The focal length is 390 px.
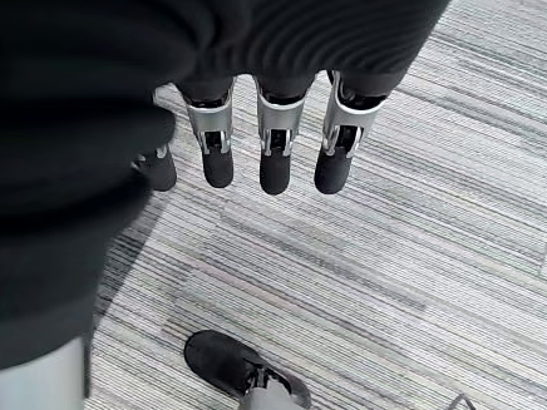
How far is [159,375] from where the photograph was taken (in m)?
0.53

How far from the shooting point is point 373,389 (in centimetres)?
53.4

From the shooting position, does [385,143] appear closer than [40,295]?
No

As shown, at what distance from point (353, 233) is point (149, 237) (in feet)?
1.01

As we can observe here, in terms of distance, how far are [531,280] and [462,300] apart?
0.348ft

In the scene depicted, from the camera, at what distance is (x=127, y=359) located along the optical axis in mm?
538

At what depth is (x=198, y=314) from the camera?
0.56m

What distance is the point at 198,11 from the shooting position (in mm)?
64

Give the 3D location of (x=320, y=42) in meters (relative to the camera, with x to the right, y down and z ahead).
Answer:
(0.009, -0.032, 0.086)

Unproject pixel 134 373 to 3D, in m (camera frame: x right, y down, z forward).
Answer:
(-0.195, 0.236, 0.532)

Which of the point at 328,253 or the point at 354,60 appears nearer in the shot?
the point at 354,60

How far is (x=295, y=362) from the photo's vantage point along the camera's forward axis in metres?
0.54

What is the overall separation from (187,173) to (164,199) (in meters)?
0.06

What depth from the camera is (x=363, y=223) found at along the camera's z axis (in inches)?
24.36

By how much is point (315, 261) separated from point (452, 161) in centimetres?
27.3

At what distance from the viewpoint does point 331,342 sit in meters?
0.55

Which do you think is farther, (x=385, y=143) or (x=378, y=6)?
(x=385, y=143)

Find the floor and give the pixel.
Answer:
[516, 217]
